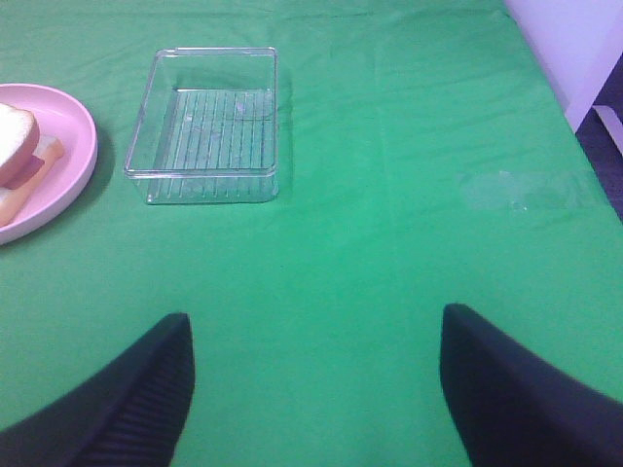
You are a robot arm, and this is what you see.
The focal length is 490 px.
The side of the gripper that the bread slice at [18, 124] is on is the left.
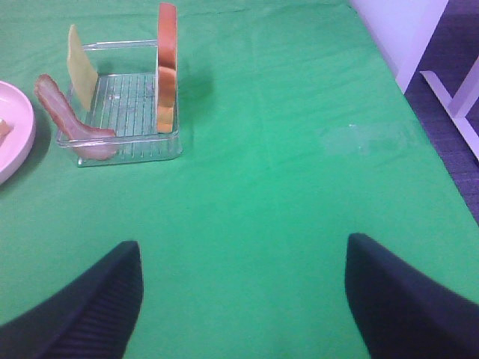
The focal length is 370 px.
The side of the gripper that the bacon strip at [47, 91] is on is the left.
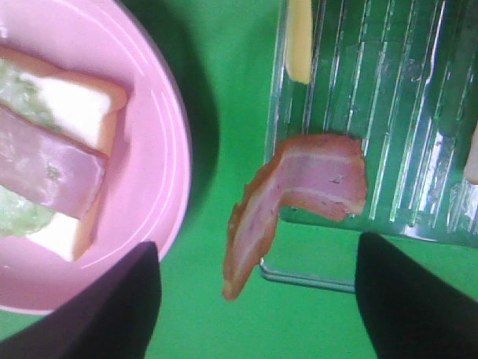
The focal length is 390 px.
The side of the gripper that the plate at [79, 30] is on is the left.
